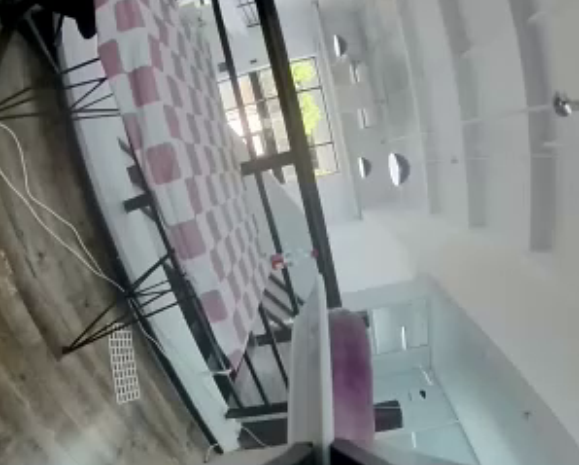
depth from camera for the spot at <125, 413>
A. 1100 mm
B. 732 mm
A
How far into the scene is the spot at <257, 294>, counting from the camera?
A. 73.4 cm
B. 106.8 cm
B
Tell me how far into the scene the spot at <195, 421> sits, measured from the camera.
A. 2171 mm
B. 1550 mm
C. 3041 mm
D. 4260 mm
B
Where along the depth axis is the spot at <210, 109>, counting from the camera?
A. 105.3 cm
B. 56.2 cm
A
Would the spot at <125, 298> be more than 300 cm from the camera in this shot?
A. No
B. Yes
A
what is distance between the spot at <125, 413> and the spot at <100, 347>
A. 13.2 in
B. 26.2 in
A
